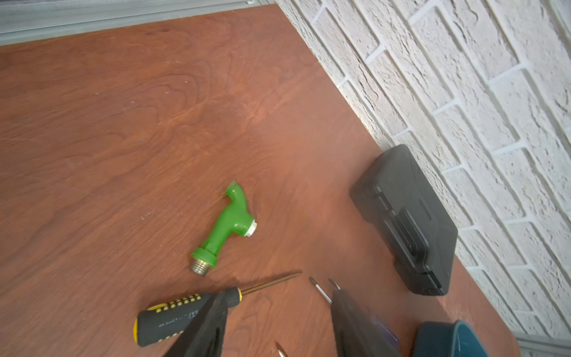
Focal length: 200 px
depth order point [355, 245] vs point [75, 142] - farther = point [355, 245]
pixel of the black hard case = [398, 213]
